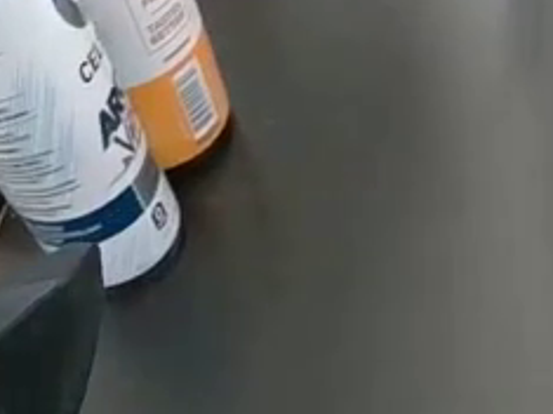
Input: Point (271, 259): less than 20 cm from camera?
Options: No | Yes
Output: No
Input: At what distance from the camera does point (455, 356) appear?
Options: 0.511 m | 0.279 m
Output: 0.279 m
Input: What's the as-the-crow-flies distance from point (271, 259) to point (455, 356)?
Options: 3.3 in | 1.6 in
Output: 3.3 in
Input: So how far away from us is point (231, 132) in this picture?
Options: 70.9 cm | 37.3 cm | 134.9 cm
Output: 37.3 cm
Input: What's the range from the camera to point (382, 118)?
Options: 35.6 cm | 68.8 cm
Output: 35.6 cm
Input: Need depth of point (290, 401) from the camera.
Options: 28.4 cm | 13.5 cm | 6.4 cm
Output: 28.4 cm
